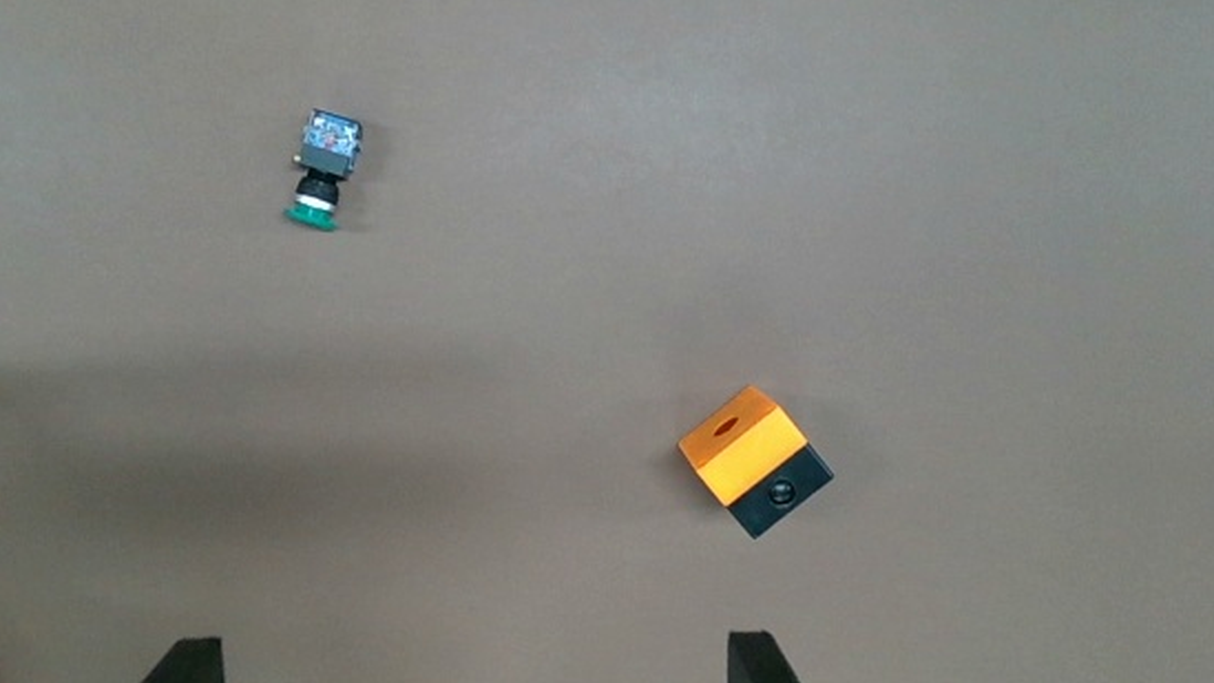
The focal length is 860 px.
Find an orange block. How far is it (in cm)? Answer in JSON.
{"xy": [746, 438], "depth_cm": 57.6}
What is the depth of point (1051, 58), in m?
0.612
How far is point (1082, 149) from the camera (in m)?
0.621
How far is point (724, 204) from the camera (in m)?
0.626
